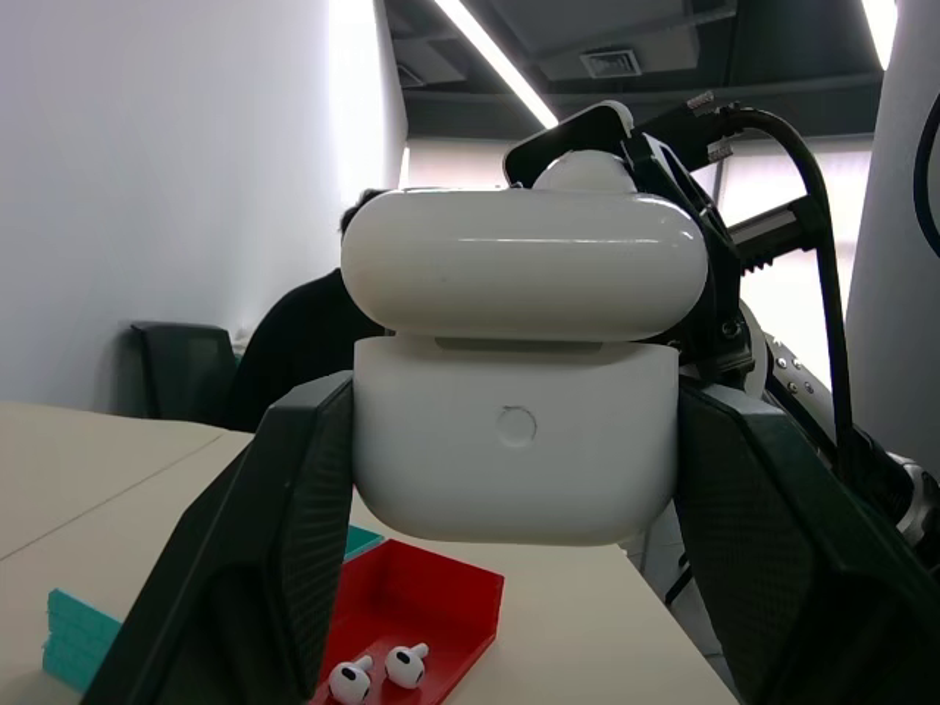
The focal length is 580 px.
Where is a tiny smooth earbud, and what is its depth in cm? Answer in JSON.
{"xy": [403, 661], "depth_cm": 26.5}
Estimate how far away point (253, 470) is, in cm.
6.8
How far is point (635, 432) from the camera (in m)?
0.085
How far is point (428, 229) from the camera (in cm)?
7.9
